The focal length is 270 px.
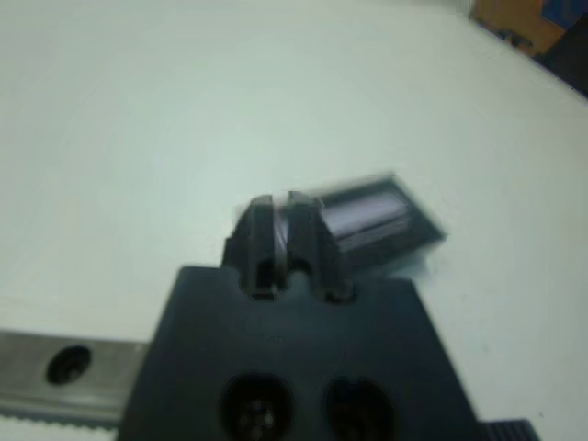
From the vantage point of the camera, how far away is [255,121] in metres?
0.266

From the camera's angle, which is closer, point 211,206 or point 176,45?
point 211,206

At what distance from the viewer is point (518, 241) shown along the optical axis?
8.90 inches

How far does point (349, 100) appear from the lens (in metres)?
0.336

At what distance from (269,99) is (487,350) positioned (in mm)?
287

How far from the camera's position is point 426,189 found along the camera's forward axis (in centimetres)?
24.9

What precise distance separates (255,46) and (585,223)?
0.442m

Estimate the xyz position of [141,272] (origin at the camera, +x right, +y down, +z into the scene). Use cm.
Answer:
(-7.6, 2.8, 15.0)

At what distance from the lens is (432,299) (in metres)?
0.175

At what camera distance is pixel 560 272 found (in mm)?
210

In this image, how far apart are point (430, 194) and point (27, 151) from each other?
323 millimetres

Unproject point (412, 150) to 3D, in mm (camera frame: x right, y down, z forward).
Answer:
(143, -77, 289)

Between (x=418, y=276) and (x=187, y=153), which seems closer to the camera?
(x=418, y=276)

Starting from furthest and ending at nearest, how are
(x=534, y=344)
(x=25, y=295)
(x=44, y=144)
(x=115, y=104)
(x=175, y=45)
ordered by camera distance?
(x=175, y=45), (x=115, y=104), (x=44, y=144), (x=534, y=344), (x=25, y=295)

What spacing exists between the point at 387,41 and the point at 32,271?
24.45 inches

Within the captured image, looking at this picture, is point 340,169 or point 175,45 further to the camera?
point 175,45

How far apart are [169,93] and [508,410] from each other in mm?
349

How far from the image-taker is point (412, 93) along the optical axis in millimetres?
385

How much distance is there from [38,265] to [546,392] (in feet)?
0.954

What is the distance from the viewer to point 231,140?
0.242m

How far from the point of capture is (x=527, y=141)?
14.05 inches

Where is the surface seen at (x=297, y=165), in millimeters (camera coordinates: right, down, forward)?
(17, -49, 235)

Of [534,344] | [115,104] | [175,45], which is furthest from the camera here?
[175,45]
